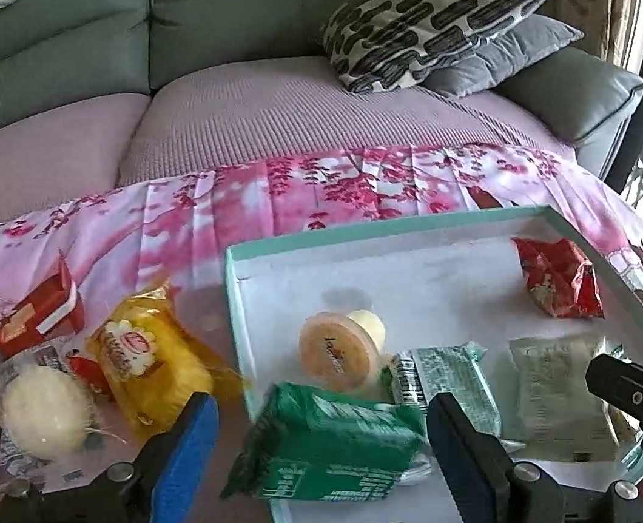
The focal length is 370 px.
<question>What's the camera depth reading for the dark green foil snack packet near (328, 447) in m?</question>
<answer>About 0.119 m.</answer>
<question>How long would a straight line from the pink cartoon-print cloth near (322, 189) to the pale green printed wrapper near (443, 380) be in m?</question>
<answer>About 0.226 m.</answer>
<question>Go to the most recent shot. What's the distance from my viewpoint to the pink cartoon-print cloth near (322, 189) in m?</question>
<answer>About 0.348 m.</answer>
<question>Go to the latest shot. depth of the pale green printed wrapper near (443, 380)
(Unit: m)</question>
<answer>About 0.171 m.</answer>
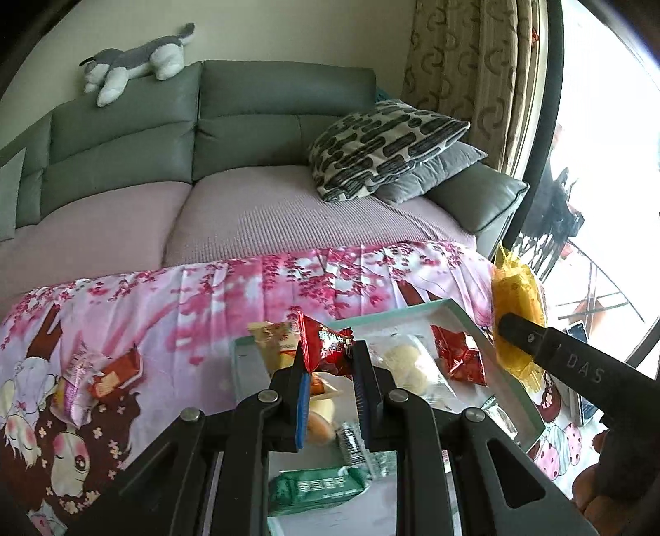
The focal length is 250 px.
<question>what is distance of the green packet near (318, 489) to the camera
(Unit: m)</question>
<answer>About 0.125 m.</answer>
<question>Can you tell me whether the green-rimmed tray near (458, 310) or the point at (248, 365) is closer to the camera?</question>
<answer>The point at (248, 365).</answer>
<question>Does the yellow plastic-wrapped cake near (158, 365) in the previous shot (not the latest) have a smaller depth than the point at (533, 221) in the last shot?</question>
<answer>Yep.</answer>
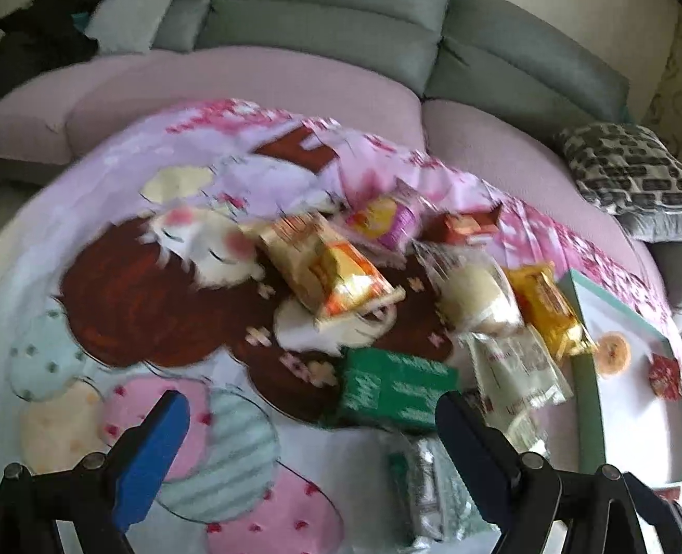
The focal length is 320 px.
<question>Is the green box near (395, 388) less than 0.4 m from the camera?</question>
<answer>Yep.</answer>
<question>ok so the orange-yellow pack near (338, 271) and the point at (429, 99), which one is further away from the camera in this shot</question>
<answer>The point at (429, 99).</answer>
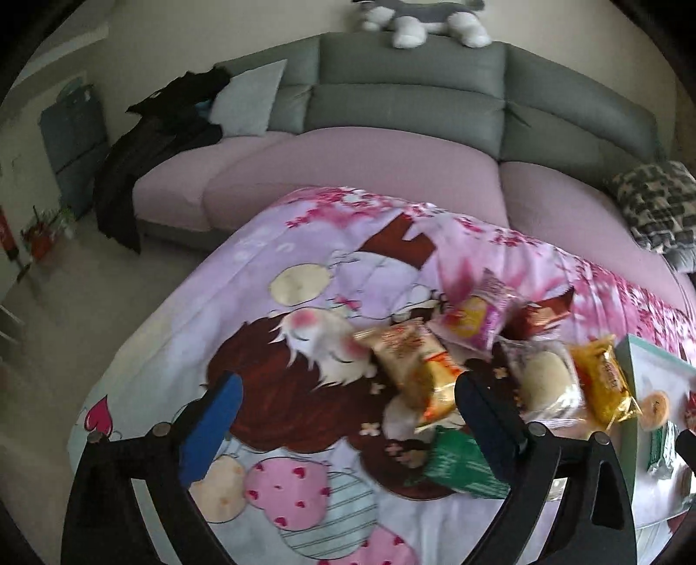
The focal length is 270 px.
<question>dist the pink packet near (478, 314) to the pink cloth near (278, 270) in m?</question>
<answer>About 0.215 m.</answer>
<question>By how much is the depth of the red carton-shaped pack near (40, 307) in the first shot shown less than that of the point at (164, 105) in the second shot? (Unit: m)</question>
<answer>0.437 m.</answer>
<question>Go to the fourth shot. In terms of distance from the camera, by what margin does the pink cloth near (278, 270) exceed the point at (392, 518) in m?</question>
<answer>About 0.159 m.</answer>
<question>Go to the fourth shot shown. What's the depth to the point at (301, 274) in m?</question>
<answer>About 0.288 m.</answer>
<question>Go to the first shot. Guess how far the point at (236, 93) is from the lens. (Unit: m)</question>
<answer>About 0.569 m.</answer>
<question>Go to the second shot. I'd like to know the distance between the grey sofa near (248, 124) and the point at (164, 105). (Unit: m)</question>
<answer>About 0.365 m.</answer>
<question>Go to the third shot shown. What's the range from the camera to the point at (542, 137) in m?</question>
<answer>About 0.802 m.</answer>
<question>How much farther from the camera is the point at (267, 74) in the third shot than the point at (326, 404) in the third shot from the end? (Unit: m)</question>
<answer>0.370 m.</answer>
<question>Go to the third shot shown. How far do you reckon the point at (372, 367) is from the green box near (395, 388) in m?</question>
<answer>About 0.017 m.</answer>
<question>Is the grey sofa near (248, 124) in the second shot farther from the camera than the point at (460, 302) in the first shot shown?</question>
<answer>Yep.</answer>
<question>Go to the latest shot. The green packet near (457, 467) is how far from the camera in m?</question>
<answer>About 0.142 m.</answer>
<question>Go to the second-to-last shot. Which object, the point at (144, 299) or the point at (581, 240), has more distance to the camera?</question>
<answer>The point at (581, 240).</answer>
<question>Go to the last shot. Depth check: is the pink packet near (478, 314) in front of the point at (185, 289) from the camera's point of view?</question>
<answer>Yep.</answer>
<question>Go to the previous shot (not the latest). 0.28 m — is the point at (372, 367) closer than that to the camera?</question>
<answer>Yep.</answer>
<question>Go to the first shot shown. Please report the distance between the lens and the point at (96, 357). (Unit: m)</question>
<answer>About 0.174 m.</answer>
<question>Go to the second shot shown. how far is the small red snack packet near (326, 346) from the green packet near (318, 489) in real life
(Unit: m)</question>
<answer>About 0.108 m.</answer>
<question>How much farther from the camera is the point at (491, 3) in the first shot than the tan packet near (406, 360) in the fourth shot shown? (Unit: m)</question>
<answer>0.256 m.</answer>
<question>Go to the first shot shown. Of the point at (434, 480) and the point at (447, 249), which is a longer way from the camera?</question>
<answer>The point at (447, 249).</answer>
